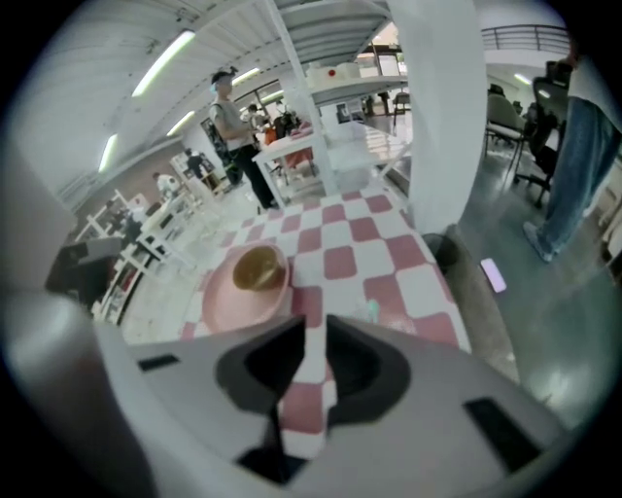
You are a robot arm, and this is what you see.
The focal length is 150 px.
From this vantage point, how far off is the point at (268, 181) in cm? 126.0
Looking at this photo, would you say the point at (353, 257) is nearer to the camera than the point at (385, 291)? Reply YES or NO. NO.
Of the point at (249, 149) and the point at (268, 277), which sits deeper in the scene? point at (249, 149)
